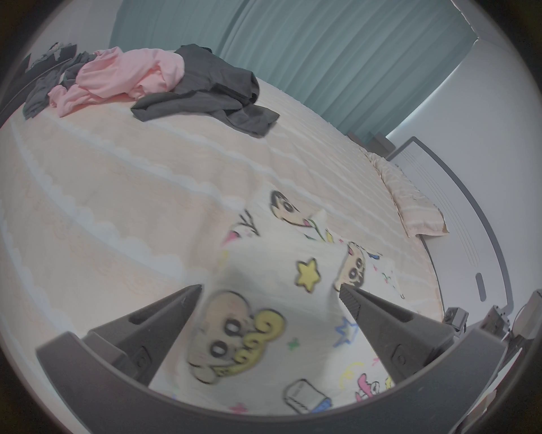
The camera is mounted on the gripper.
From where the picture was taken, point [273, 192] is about 5.0 inches away.
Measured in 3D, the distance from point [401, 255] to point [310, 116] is 30.5 inches.
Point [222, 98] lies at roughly 8.7 inches from the camera.
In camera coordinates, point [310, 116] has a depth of 27.3 inches.
